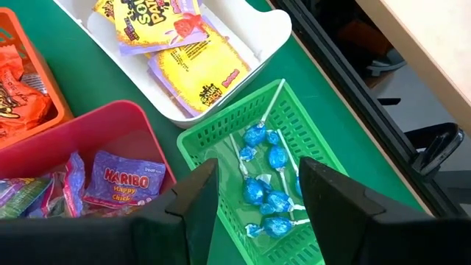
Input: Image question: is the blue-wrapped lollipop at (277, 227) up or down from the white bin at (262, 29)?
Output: Down.
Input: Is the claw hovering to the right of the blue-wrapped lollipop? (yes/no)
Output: No.
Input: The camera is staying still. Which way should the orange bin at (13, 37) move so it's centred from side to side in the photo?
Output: Right.
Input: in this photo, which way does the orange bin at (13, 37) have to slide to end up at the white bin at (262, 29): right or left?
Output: Right.
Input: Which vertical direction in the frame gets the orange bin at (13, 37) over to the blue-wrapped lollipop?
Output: Down.
